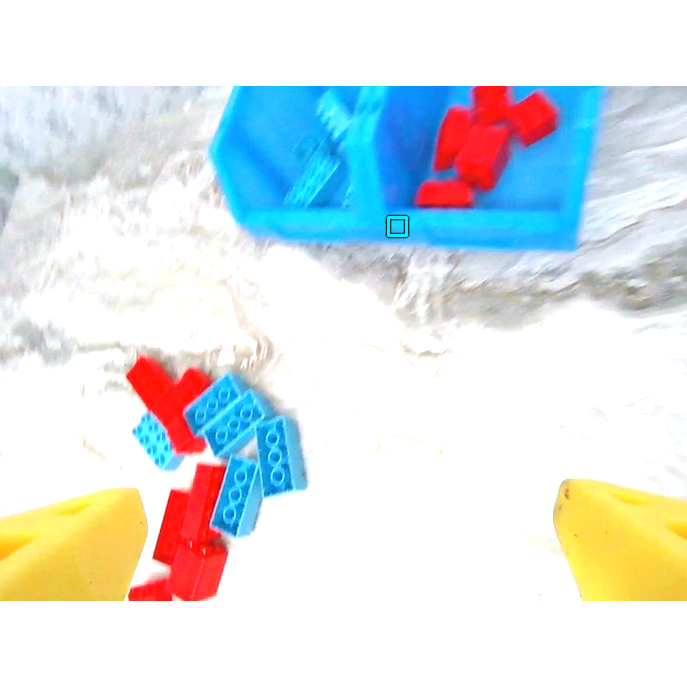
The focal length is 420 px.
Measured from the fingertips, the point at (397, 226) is 28 centimetres away.
